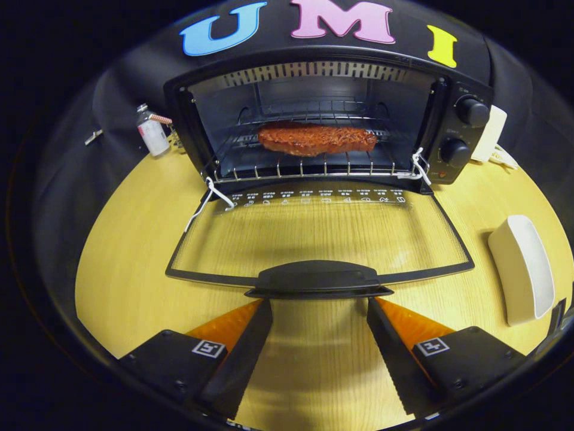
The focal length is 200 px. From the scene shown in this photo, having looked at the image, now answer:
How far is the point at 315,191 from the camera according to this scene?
8.97 inches

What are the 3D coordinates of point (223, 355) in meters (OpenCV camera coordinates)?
(-0.033, 0.073, 0.064)

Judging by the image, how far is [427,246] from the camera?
162 mm

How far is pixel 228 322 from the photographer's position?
0.342ft

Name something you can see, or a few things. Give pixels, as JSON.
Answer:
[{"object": "wire rack", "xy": [306, 168]}, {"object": "tabletop", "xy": [128, 251]}]

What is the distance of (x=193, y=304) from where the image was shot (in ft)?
0.543

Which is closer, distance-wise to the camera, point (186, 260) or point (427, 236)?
point (427, 236)

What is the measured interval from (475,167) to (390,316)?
381 mm

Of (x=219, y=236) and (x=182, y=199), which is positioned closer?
(x=219, y=236)

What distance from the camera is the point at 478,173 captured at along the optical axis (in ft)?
0.740

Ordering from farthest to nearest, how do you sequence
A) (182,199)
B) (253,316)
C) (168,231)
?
(182,199) → (168,231) → (253,316)

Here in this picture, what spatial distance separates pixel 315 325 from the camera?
0.135 meters

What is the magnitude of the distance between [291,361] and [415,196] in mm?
246

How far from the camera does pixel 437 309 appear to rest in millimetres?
118

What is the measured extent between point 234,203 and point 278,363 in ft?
0.671

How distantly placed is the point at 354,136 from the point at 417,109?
8.9 centimetres

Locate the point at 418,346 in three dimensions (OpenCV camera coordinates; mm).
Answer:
(55, 68, 53)

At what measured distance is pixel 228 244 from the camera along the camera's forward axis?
0.669ft
